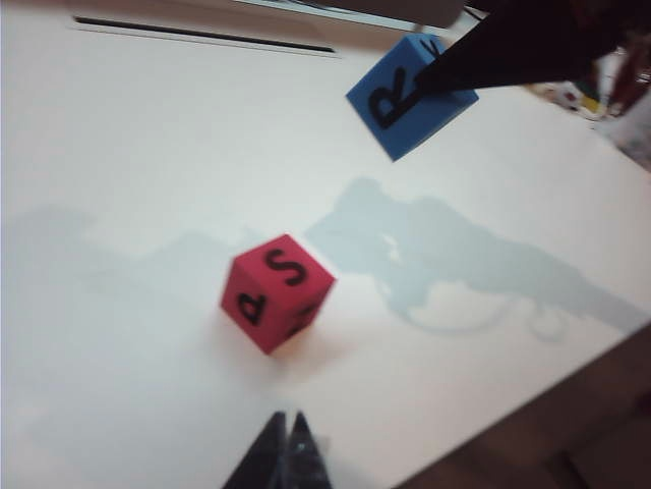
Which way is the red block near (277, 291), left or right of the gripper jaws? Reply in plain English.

The lateral correction needed for the red block near (277, 291) is to the left.

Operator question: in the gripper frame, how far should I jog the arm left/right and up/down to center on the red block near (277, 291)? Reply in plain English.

The alignment correction needed for the red block near (277, 291) in the gripper's own frame is 2.9 cm left and 9.1 cm down.

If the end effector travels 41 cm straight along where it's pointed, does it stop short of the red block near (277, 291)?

Nope.

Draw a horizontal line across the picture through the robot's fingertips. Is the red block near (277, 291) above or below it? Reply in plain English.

The red block near (277, 291) appears above the robot's fingertips in the picture.

